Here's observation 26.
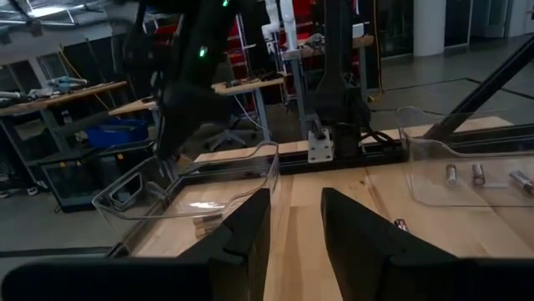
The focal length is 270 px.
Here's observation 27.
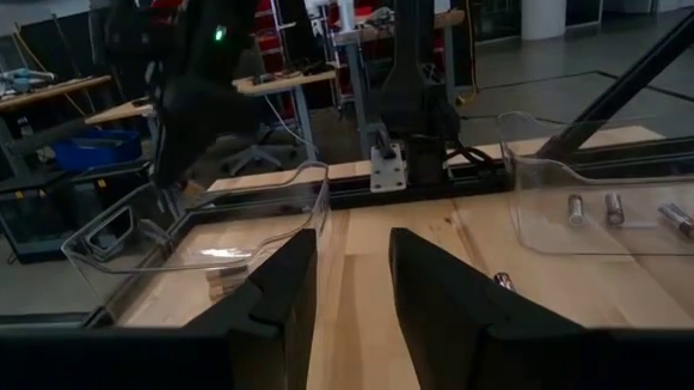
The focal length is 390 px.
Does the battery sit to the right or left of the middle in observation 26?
right
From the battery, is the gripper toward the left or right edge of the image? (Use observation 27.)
left
